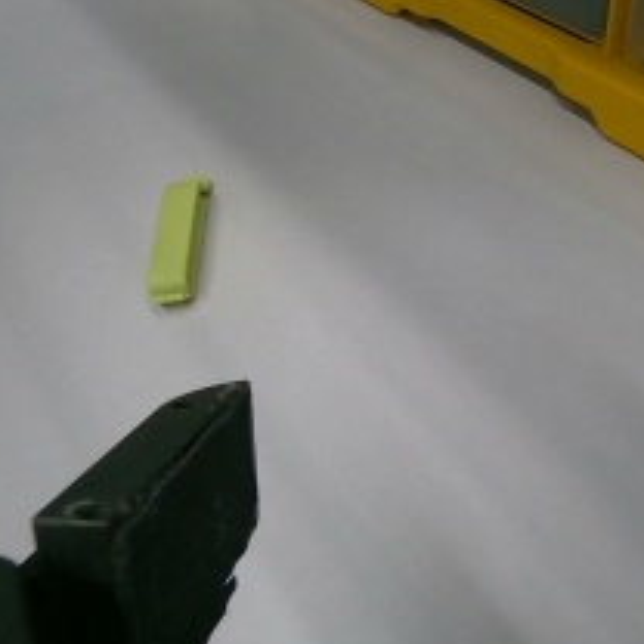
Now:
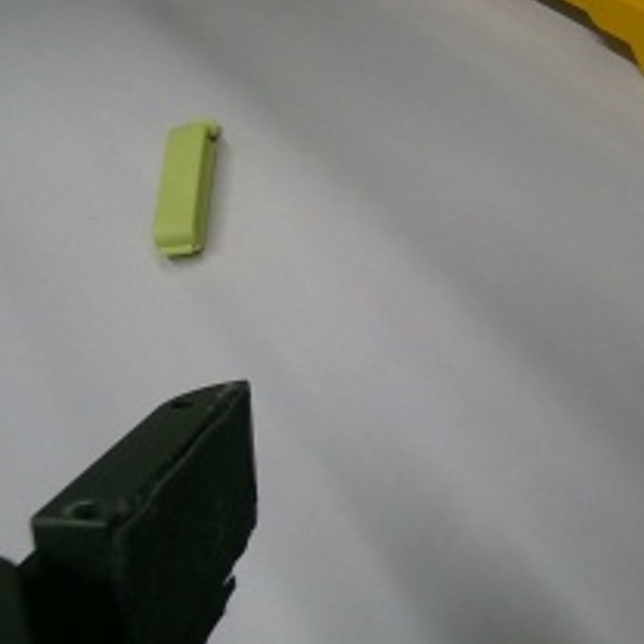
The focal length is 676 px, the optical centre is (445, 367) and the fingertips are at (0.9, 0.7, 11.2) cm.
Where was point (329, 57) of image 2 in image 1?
[315, 118]
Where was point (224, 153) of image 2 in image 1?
[215, 207]
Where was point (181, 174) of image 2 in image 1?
[174, 228]
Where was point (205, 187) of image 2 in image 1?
[197, 239]
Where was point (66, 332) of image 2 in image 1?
[63, 374]
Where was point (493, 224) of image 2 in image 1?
[466, 276]
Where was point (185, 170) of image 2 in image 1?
[179, 224]
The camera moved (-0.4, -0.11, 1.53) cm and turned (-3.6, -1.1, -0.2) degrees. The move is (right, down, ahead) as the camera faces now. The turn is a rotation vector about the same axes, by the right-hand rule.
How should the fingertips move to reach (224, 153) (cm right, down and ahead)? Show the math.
Same point in image 1: (215, 207)
Lens distortion: small
With the camera's turn undone = (215, 207) rotated by (3.6, 1.1, 0.2) degrees = (226, 162)
Disparity in y = 162 - 153 = 9 px, too small to triangulate
Estimated depth ≈ 24.3 cm
Right of the camera = (x - centre x) × depth / focal length = (224 - 445) × 24.3 / 676 = -7.9 cm
Down from the camera = (y - centre y) × depth / focal length = (153 - 367) × 24.3 / 676 = -7.7 cm
From the fingertips = (right, down, depth) - fingertips = (-7.9, -7.7, 24.3) - (0.9, 0.7, 11.2) = (-8.8, -8.4, 13.1) cm
If I closed now, would that point be between the fingertips? no
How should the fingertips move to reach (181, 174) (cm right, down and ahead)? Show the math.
Same point in image 1: (174, 228)
Lens distortion: small
With the camera's turn undone = (174, 228) rotated by (3.6, 1.1, 0.2) degrees = (186, 183)
Disparity in y = 183 - 174 = 9 px, too small to triangulate
Estimated depth ≈ 22.4 cm
Right of the camera = (x - centre x) × depth / focal length = (181 - 445) × 22.4 / 676 = -8.7 cm
Down from the camera = (y - centre y) × depth / focal length = (174 - 367) × 22.4 / 676 = -6.4 cm
From the fingertips = (right, down, depth) - fingertips = (-8.7, -6.4, 22.4) - (0.9, 0.7, 11.2) = (-9.6, -7.1, 11.2) cm
If I closed now, would that point be between the fingertips? no
